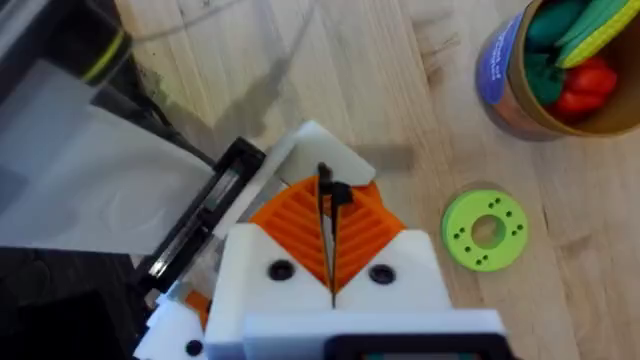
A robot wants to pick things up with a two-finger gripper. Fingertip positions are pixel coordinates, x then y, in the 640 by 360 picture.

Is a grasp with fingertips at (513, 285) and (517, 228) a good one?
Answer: No

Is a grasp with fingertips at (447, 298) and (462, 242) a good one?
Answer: No

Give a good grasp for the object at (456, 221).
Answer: [[457, 271], [480, 228]]

